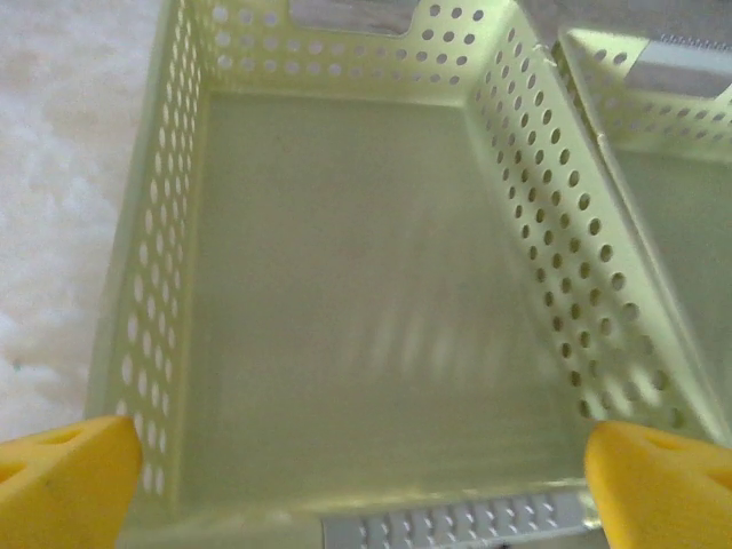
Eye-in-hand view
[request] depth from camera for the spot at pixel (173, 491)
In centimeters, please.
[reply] Estimated at 18.9 centimeters.
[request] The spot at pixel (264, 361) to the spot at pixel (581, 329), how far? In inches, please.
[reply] Looks like 6.1 inches.
